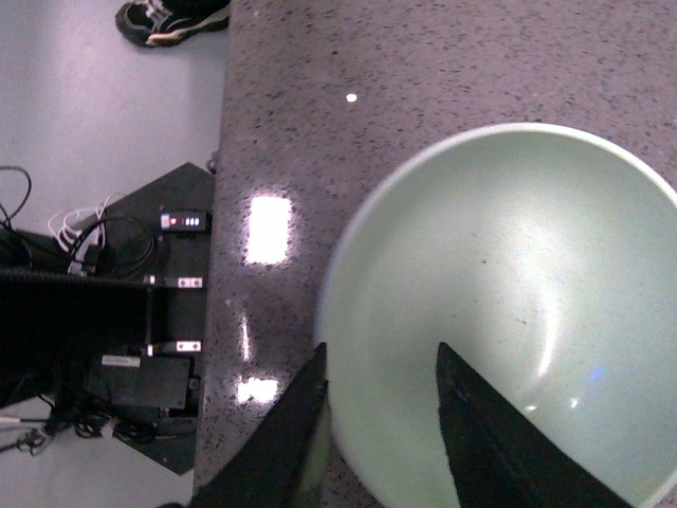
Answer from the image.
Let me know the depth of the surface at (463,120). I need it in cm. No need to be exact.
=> 21 cm
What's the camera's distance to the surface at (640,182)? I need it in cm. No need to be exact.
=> 14 cm
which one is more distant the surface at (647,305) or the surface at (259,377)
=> The surface at (259,377)
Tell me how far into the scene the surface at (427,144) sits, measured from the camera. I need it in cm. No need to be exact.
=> 21 cm
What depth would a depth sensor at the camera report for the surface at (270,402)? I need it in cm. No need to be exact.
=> 19 cm
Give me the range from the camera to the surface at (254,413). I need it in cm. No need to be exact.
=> 19 cm
